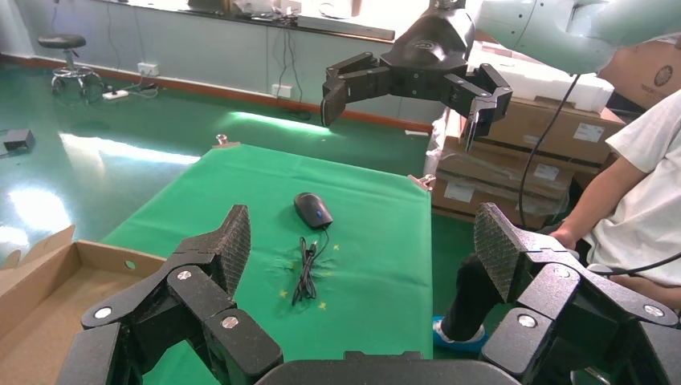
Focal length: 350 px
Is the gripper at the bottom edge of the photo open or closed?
The gripper at the bottom edge is open.
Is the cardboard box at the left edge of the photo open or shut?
The cardboard box at the left edge is open.
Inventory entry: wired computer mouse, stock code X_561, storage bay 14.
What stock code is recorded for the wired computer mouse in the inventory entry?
Stock code X_561
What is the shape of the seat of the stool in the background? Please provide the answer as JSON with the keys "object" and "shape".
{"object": "stool seat", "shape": "round"}
In terms of distance from the camera, by what margin does the spot at pixel column 61, row 43 exceed the spot at pixel column 536, row 324, in feet? A rough figure will do.
9 ft.
